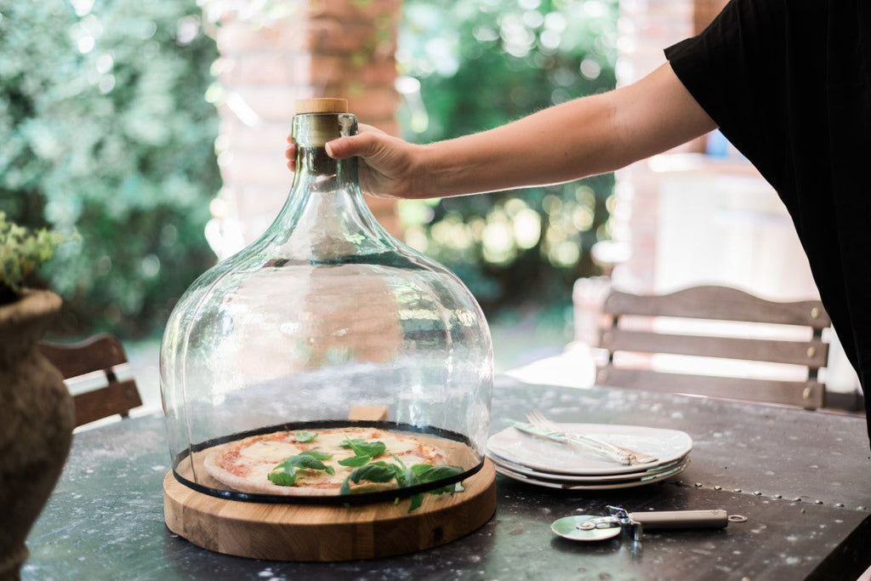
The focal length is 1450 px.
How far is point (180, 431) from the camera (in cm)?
162.8
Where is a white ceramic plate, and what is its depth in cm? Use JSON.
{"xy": [584, 457], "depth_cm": 166.7}
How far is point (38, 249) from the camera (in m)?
1.247
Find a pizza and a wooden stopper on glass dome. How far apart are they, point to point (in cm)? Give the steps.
Pizza: pixel (325, 460), depth ~ 152.2 cm
Wooden stopper on glass dome: pixel (321, 105), depth ~ 156.8 cm
Difference across the image ~ 37.9 cm
Depth difference = 156.8 - 152.2 = 4.6 cm
Distance = sqrt(difference across the image**2 + depth difference**2) = sqrt(37.9**2 + 4.6**2) = 38.2 cm
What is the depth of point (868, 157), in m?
1.653
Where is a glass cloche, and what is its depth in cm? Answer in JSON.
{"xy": [327, 354], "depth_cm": 158.5}
